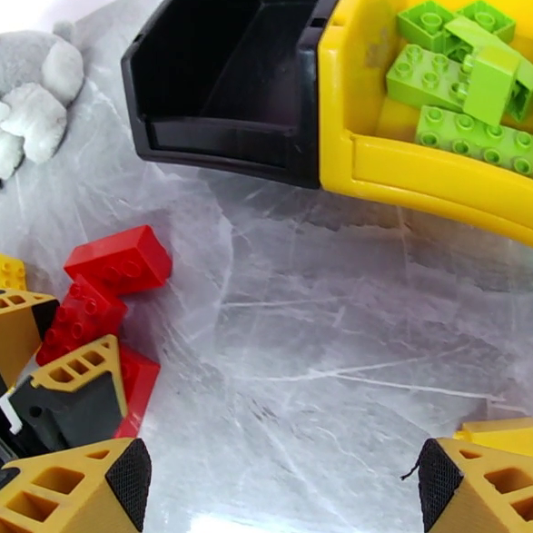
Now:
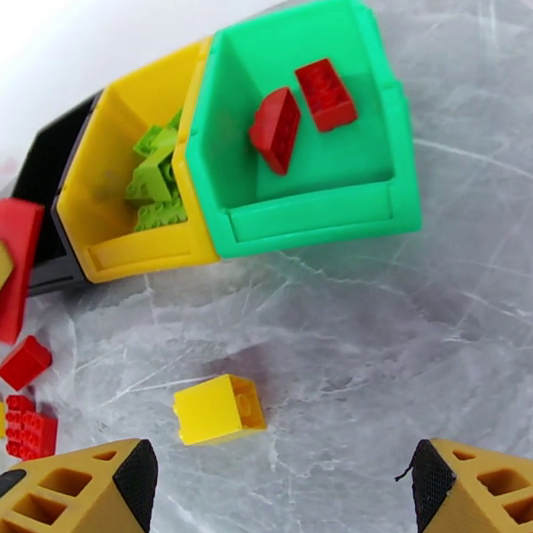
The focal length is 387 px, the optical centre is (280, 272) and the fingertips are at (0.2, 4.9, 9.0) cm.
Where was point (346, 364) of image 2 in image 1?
out of view
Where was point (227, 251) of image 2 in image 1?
out of view
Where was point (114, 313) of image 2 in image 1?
[327, 241]
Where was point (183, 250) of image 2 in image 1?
out of view
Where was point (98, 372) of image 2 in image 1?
[275, 325]
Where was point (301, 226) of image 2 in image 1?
out of view
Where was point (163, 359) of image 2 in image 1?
[415, 347]
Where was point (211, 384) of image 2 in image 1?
[530, 434]
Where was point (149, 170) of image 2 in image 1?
[493, 74]
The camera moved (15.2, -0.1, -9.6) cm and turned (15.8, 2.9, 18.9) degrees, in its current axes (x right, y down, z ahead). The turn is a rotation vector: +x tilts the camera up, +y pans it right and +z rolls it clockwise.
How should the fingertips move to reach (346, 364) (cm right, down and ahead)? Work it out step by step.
Match in image 1: out of view, so can't triangulate
Depth ~ 20.8 cm
Right of the camera ~ 3.7 cm
Down from the camera ~ 5.1 cm
From the fingertips = (right, down, depth) - fingertips = (3.7, 5.1, 20.8) - (0.2, 4.9, 9.0) = (3.5, 0.2, 11.8) cm
Between the fingers? no
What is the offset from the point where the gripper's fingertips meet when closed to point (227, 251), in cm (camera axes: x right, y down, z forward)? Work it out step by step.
Match in image 1: out of view, so can't triangulate
Depth ~ 22.5 cm
Right of the camera = (x - centre x) * depth / focal length = (227 - 280) * 22.5 / 387 = -3.1 cm
Down from the camera = (y - centre y) * depth / focal length = (251 - 272) * 22.5 / 387 = -1.2 cm
From the fingertips = (right, down, depth) - fingertips = (-3.1, -1.2, 22.5) - (0.2, 4.9, 9.0) = (-3.3, -6.1, 13.5) cm
Between the fingers? no
